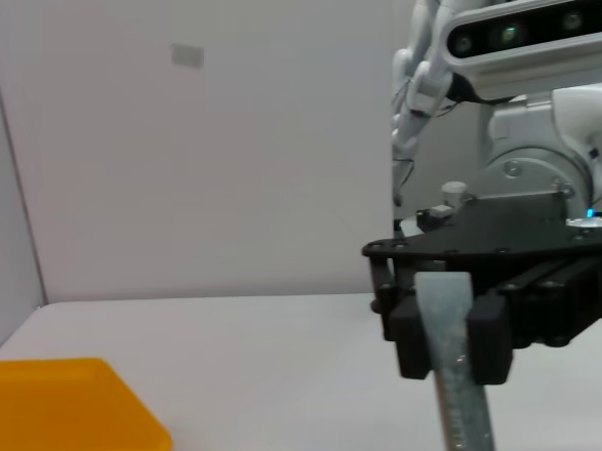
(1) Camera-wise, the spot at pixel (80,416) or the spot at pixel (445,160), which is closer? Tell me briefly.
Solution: The spot at pixel (80,416) is closest.
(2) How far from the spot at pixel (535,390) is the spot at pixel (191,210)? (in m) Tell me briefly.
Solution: It comes to 0.392 meters.
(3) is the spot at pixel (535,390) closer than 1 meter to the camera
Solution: yep
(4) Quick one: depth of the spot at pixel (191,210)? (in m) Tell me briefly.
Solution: 0.695 meters from the camera.
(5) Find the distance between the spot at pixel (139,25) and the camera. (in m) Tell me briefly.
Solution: The spot at pixel (139,25) sits about 0.625 meters away.
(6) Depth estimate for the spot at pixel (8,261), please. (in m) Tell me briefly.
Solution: It's 0.664 meters away.
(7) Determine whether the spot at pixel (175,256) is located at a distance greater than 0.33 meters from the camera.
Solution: yep
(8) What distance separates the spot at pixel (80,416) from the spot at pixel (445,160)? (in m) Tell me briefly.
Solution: Straight line: 2.407 meters.
